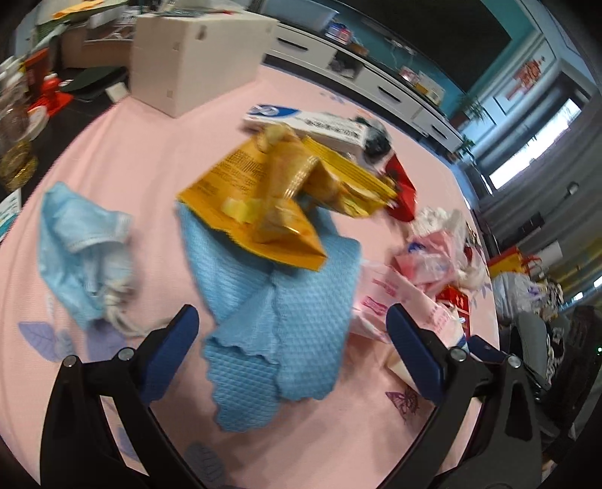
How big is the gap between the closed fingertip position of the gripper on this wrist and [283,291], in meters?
0.009

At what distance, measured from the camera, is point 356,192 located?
0.513 ft

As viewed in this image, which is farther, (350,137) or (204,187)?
(350,137)

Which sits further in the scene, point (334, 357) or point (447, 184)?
point (447, 184)

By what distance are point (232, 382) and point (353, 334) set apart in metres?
0.105

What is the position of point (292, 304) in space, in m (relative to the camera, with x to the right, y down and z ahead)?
(0.000, 0.036, 0.132)

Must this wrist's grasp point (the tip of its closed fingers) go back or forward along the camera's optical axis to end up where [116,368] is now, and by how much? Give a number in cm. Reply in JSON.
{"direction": "back", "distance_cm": 7.9}

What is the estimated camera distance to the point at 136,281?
5.15 inches

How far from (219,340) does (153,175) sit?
0.149 meters

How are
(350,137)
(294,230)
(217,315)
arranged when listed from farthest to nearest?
(350,137) > (217,315) > (294,230)

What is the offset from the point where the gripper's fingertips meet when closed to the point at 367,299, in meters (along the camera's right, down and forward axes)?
(0.051, 0.004, 0.019)

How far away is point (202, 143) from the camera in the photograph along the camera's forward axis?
209mm

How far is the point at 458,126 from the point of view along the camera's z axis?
1655mm

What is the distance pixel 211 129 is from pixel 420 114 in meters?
2.020

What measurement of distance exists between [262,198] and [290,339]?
88mm

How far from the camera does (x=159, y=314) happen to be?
12.9 cm

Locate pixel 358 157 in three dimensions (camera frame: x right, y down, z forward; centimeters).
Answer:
(6.9, -9.0, 22.6)

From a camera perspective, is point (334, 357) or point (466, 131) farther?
point (466, 131)

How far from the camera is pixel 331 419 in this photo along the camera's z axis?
13.7 cm

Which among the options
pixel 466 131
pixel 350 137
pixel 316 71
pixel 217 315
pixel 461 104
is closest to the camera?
pixel 217 315

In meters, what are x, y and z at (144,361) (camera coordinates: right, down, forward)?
(-0.051, 0.041, 0.060)

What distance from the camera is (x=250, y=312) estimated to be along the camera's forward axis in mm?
132

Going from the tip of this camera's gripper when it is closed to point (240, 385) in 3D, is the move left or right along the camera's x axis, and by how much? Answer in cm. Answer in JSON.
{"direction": "left", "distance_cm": 3.3}

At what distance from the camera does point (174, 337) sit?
79 mm

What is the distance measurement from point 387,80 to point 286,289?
192.3 centimetres

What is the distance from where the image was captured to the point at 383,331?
13.2cm

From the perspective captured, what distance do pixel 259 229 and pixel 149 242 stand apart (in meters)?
0.086
